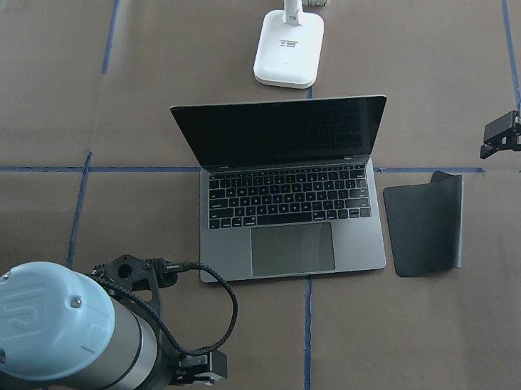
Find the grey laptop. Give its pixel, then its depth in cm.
(306, 171), 88.9 cm
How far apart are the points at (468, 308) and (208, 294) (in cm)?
42.8
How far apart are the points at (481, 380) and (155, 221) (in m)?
0.596
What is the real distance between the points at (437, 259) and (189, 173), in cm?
45.9
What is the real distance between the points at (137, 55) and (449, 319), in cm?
76.8
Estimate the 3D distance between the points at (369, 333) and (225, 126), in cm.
44.3
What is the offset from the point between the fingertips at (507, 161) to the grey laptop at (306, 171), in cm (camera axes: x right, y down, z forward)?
-31.1, 0.0, 13.0
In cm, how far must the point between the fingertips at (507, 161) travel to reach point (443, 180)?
14.7
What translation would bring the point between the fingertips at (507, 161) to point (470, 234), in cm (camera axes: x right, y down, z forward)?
-2.8, 11.3, 9.8
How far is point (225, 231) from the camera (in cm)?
85.2
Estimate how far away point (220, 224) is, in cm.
85.2
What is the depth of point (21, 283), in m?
0.329
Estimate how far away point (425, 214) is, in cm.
86.3
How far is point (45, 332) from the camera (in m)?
0.315
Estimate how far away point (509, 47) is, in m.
0.996
